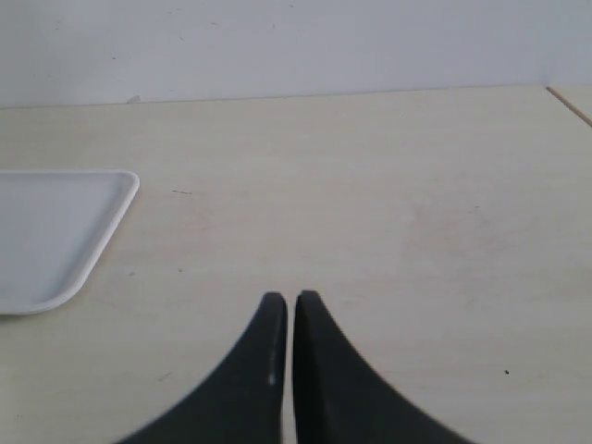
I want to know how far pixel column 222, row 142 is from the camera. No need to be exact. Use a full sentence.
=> Along the camera's viewing axis, pixel column 222, row 142 is 57 cm out.
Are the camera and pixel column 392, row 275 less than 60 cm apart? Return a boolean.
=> True
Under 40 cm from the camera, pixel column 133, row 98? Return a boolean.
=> False
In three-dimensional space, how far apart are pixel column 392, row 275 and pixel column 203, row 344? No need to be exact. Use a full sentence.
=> Pixel column 392, row 275 and pixel column 203, row 344 are 16 cm apart.
